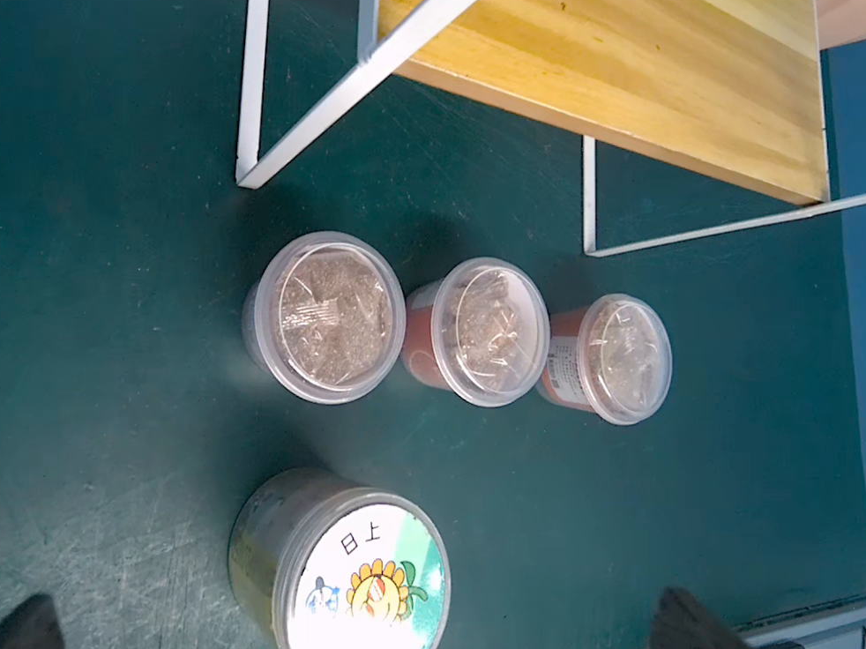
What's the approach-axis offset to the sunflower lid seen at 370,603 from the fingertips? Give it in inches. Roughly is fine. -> 4
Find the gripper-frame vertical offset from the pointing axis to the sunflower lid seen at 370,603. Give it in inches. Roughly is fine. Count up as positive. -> -6
